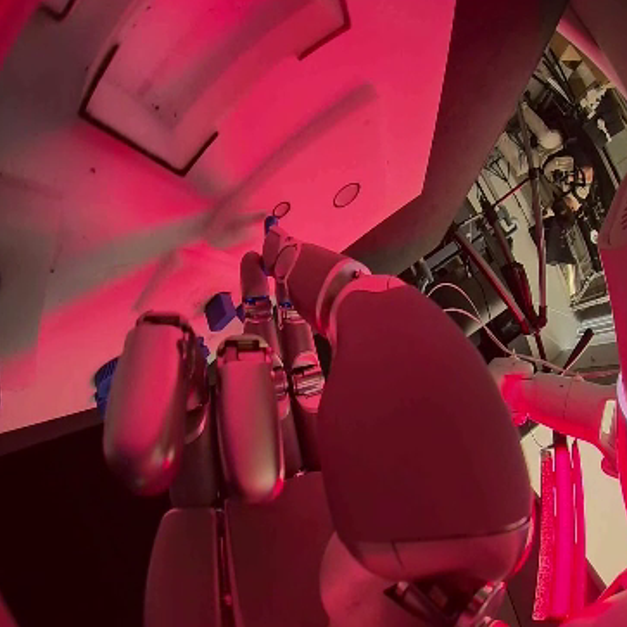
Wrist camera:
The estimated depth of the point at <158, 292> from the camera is 5.3 inches.
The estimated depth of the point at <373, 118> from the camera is 4.4 inches.
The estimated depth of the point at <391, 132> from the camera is 5.1 inches.
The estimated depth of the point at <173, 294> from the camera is 5.7 inches.
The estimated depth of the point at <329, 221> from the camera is 7.2 inches.
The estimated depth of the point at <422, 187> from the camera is 8.9 inches.
